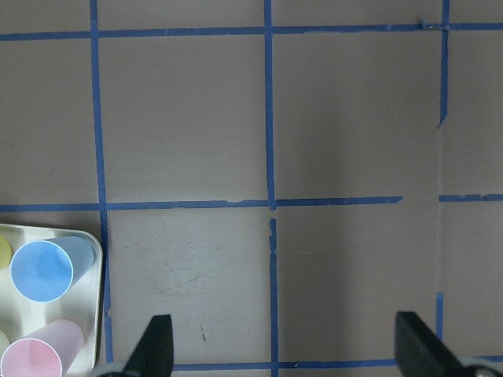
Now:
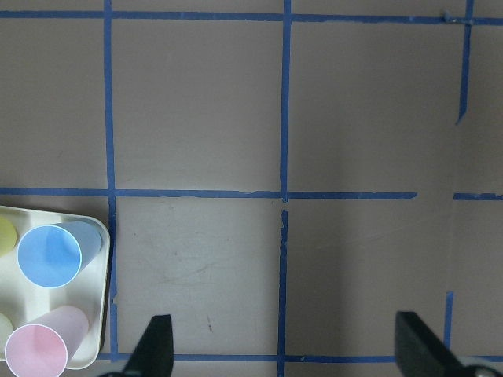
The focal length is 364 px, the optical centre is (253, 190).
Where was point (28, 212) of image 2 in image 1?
[22, 228]
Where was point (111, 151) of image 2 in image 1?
[101, 166]
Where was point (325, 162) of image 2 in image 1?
[311, 169]
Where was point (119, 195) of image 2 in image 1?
[110, 209]
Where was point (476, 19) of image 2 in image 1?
[453, 24]
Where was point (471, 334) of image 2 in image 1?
[464, 334]
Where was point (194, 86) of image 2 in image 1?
[180, 100]
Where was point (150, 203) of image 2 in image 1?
[141, 215]
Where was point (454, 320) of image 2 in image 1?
[446, 321]
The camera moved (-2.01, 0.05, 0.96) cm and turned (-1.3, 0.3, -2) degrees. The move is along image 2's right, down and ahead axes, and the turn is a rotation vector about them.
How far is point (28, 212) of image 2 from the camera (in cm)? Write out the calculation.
Match in image 1: (22, 228)
Lens distortion: small
With the camera's turn undone = (22, 228) rotated by (1.3, -0.3, 2) degrees = (19, 212)
Shift in x = 19 - 28 = -9 px, too small to triangulate
Depth ≈ 50.2 cm
